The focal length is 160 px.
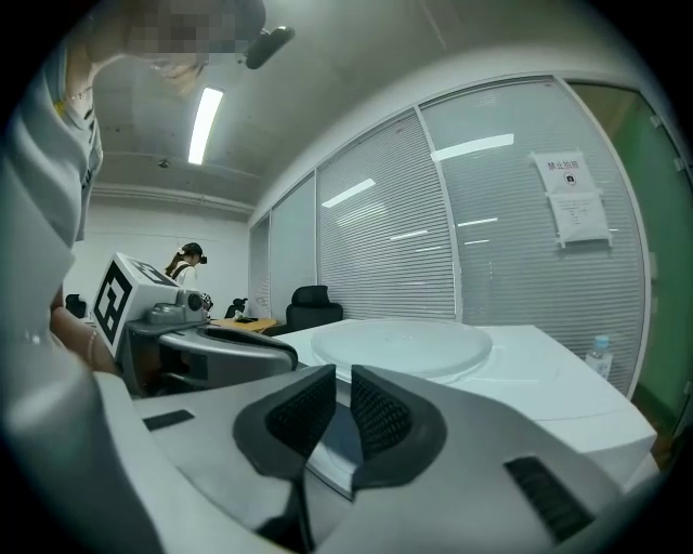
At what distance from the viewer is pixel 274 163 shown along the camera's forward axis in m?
2.12

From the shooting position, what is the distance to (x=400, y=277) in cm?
91.6

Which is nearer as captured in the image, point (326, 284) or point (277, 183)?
point (326, 284)

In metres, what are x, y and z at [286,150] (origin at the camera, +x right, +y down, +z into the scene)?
(-0.879, -1.940, 1.895)

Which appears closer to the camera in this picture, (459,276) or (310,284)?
(459,276)

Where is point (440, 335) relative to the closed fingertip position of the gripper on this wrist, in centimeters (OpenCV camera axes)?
(17.0, 3.7, 15.1)

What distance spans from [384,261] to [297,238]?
105.5cm

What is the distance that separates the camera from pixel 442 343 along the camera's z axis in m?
0.22

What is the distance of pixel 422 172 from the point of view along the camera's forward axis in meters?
0.79

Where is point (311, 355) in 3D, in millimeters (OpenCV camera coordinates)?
(-48, 96, 208)

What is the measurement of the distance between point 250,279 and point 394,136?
288.7cm

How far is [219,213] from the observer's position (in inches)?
96.72

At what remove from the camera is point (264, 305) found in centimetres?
223.0

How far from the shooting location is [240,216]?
2.75 m

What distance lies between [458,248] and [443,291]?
229mm

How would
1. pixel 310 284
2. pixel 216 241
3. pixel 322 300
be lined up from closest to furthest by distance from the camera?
pixel 322 300, pixel 310 284, pixel 216 241

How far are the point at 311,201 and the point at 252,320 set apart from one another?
5.073 ft

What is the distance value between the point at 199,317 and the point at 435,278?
893 millimetres

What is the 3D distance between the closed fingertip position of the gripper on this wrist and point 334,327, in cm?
28.4

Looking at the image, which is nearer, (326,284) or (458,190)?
(458,190)

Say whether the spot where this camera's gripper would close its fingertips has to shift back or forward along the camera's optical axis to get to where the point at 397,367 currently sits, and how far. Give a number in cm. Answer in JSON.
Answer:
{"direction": "forward", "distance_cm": 5.5}

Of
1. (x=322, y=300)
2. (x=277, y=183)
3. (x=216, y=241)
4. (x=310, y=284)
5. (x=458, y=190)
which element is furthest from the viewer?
(x=216, y=241)

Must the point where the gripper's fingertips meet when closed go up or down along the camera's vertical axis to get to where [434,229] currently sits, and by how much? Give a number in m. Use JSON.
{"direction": "up", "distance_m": 0.342}

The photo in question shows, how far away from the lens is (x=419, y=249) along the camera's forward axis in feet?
2.75

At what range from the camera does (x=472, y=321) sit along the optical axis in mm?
662

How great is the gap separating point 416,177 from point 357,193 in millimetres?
442

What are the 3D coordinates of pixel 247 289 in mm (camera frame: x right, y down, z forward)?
(-1881, 90, 2803)
